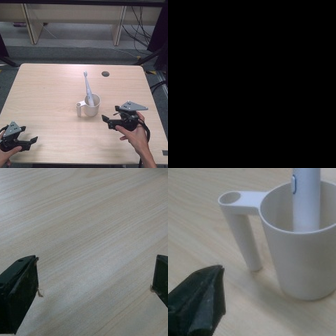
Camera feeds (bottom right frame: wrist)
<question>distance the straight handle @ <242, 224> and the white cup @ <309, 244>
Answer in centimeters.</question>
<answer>About 7.6 centimeters</answer>
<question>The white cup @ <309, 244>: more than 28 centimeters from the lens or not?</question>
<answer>No</answer>
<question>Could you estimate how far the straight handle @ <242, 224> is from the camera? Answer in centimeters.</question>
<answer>About 21.9 centimeters</answer>
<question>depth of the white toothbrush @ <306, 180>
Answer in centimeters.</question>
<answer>About 18.6 centimeters</answer>
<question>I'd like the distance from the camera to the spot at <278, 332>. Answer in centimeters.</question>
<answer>About 21.6 centimeters</answer>
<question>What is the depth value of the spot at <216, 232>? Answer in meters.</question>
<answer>About 0.346 meters</answer>
